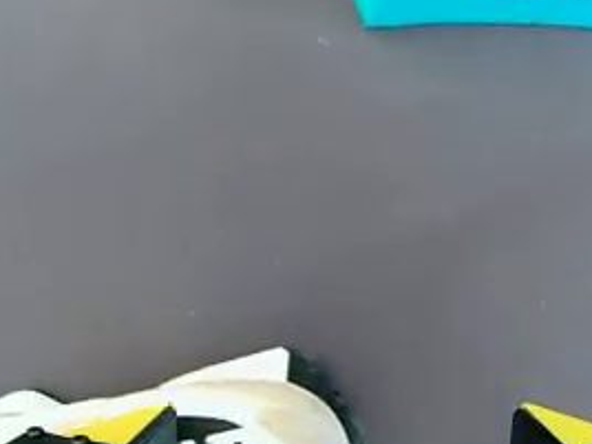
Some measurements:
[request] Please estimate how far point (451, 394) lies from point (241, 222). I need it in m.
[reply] 0.158 meters
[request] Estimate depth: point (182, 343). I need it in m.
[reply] 0.245 meters
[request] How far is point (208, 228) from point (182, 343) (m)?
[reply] 0.066 meters
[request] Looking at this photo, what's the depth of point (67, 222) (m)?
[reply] 0.258 meters
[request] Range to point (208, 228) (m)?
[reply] 0.263 meters
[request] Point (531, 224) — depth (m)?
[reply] 0.279 meters
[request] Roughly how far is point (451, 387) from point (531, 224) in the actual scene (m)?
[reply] 0.120 meters
